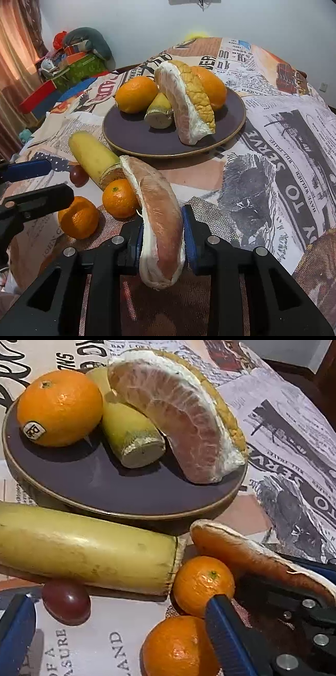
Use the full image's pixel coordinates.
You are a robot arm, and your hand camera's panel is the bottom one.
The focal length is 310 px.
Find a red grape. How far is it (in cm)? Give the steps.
Location: (66, 603)
Opposite edges: (66, 580), (66, 625)
Size in pixels = 625 - 580 = 45 px
True size ≈ 2.2 cm
Distance = focal length · true size / size in pixels = 310 · 2.2 / 45 = 15.2 cm
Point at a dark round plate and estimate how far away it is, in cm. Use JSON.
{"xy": [121, 510], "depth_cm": 18.3}
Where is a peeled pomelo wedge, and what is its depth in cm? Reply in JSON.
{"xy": [176, 417], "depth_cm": 20.0}
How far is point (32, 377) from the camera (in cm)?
30.2
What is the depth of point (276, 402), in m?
0.341
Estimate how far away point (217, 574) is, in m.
0.153
